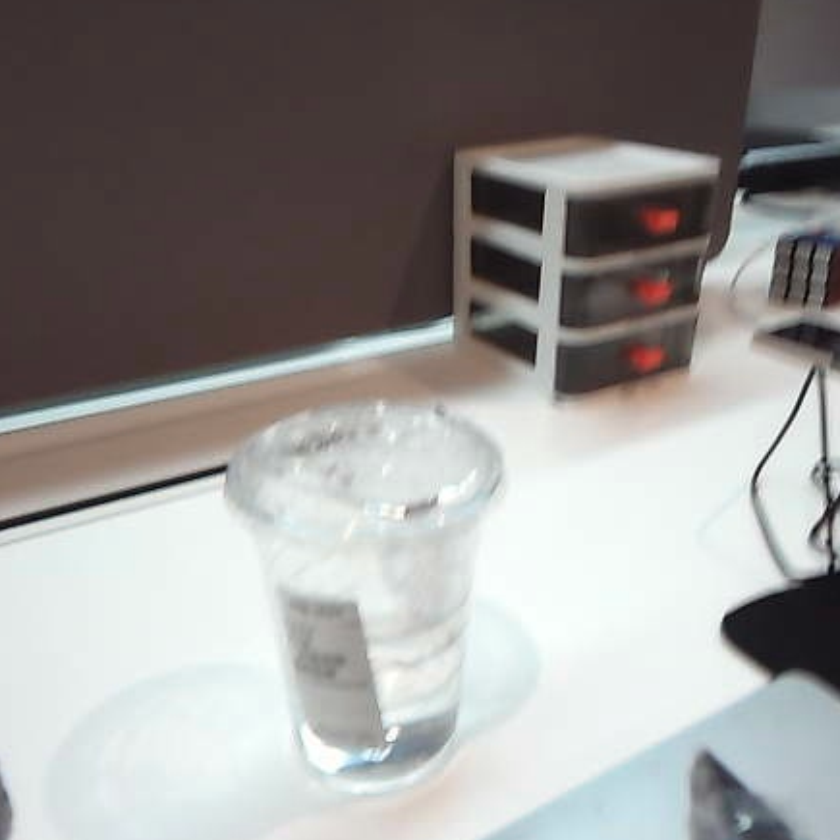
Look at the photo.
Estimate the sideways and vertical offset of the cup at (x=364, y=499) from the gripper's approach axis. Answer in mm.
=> left by 14 and down by 74
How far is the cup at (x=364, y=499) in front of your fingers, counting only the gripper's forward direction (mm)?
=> 171
